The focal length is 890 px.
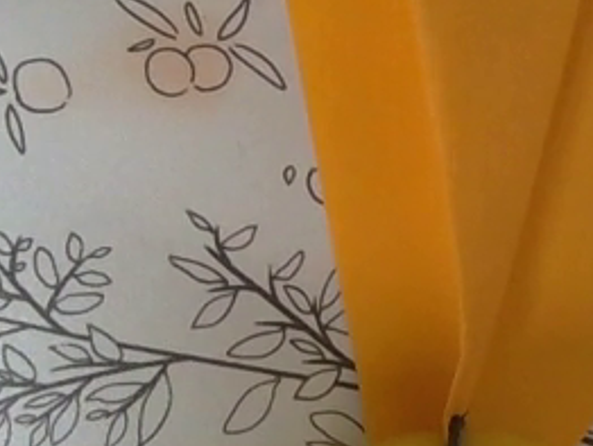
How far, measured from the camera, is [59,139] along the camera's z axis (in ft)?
0.31

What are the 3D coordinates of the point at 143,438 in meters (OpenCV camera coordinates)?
(-0.015, 0.022, 0.097)

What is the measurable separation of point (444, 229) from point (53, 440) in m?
0.04

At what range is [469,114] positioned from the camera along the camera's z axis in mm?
94

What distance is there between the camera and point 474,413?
0.10 metres

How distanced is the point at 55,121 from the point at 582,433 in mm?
66

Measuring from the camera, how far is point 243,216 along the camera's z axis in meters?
0.10

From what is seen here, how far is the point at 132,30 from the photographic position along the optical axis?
3.72 inches

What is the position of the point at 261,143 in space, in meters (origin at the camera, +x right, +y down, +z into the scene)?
(-0.003, -0.009, 0.095)

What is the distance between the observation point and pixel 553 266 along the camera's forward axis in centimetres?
9.5

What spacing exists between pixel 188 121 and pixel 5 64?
19 mm

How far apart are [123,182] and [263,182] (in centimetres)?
1.4

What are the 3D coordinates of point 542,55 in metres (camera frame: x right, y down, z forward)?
(0.027, -0.018, 0.094)

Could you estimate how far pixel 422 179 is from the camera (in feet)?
0.31

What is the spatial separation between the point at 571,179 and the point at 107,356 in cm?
5.2

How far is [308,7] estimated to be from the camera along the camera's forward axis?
94 mm

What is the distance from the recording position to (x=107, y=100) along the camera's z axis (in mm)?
95
